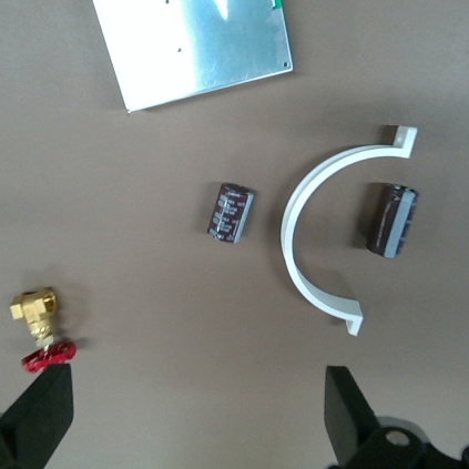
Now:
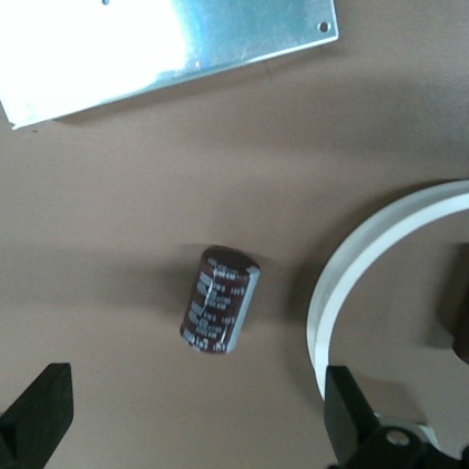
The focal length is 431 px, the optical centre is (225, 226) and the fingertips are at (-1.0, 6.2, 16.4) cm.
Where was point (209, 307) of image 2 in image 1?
[225, 214]
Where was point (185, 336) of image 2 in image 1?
[210, 232]
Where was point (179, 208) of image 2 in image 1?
[208, 160]
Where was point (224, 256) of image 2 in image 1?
[233, 186]
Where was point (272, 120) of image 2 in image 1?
[261, 110]
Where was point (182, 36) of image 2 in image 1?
[215, 68]
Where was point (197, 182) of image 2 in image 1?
[219, 145]
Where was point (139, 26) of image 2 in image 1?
[193, 63]
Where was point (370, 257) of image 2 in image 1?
[312, 187]
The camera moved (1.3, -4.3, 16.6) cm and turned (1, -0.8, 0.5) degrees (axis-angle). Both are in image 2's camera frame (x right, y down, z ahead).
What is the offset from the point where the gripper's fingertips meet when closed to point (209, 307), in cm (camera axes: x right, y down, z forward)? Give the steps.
Same point in image 1: (225, 214)
Lens distortion: small
Corrected for the turn = (225, 214) rotated by (-1, 0.8, -0.5) degrees = (231, 221)
Disparity in y = 221 − 307 = -86 px
Pixels from centre = 221 − 226 = -5 px
Depth = (focal length × move down − pixels from centre × move ahead) ÷ disparity = (431 × (-4.3) − (-5) × 16.6) ÷ (-86) = (-1853.3 − (-83)) ÷ (-86) = -1770.3 ÷ (-86) = 20.6 cm
Right of the camera = (x − centre x) × depth ÷ focal length = (209 − 225) × 20.6 ÷ 431 = -0.8 cm
Down from the camera = (y − centre y) × depth ÷ focal length = (307 − 226) × 20.6 ÷ 431 = 3.9 cm
From the fingertips = (right, down, depth) − fingertips = (-0.8, 3.9, 20.6) − (-1.0, 6.2, 16.4) = (0.2, -2.3, 4.2) cm
Would closing now pinch that exact spot? no
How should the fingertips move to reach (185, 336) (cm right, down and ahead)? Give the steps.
Same point in image 1: (210, 232)
Lens distortion: small
Corrected for the turn = (210, 232) rotated by (-1, 0.8, -0.5) degrees = (216, 240)
Disparity in y = 240 − 336 = -96 px
Pixels from centre = 240 − 226 = 14 px
Depth = (focal length × move down − pixels from centre × move ahead) ÷ disparity = (431 × (-4.3) − 14 × 16.6) ÷ (-96) = (-1853.3 − 232.4) ÷ (-96) = -2085.7 ÷ (-96) = 21.7 cm
Right of the camera = (x − centre x) × depth ÷ focal length = (185 − 225) × 21.7 ÷ 431 = -2.0 cm
Down from the camera = (y − centre y) × depth ÷ focal length = (336 − 226) × 21.7 ÷ 431 = 5.5 cm
From the fingertips = (right, down, depth) − fingertips = (-2.0, 5.5, 21.7) − (-1.0, 6.2, 16.4) = (-1.0, -0.7, 5.3) cm
Would closing now pinch that exact spot? no
